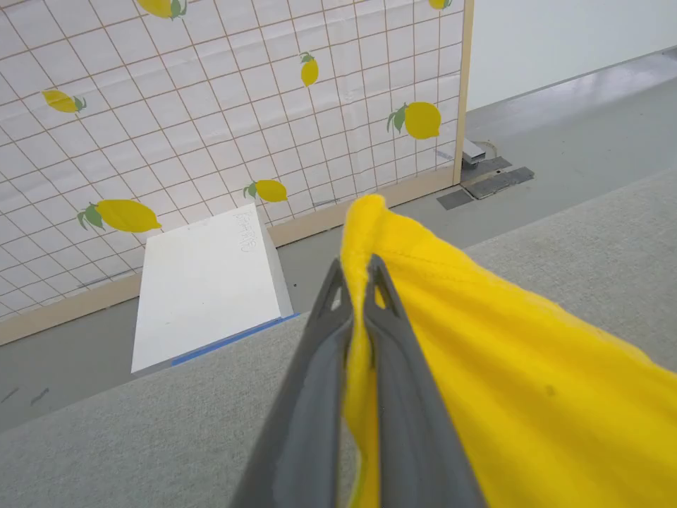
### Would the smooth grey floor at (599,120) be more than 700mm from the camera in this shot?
Yes

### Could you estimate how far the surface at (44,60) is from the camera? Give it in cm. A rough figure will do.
44cm

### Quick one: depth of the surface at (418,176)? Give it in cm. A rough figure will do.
79cm

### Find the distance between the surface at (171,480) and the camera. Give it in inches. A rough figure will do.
7in

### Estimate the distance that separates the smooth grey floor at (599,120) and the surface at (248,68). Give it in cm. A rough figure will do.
98cm

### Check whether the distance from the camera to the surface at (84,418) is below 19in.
Yes

